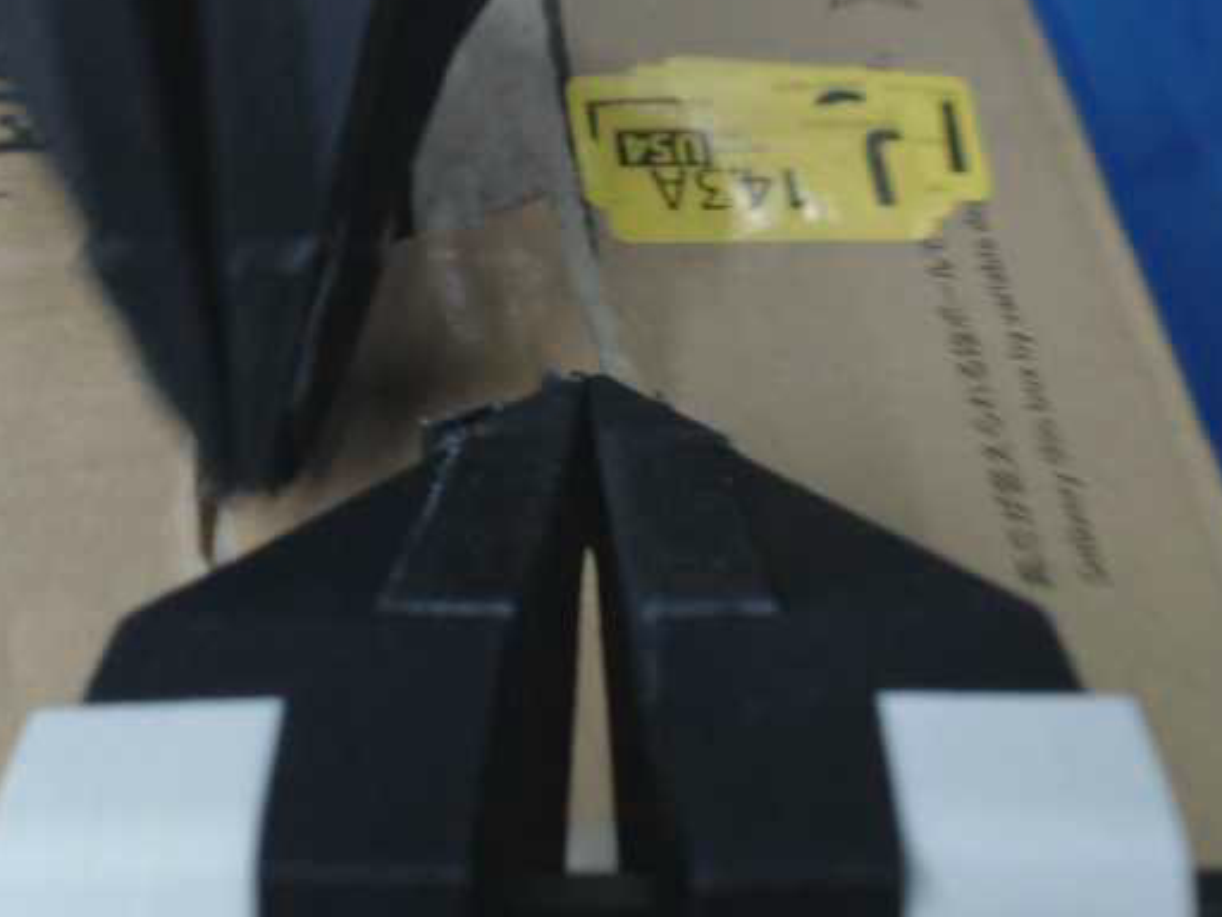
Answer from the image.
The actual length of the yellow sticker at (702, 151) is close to 0.06 m.
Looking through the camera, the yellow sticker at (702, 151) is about 0.22 m away.
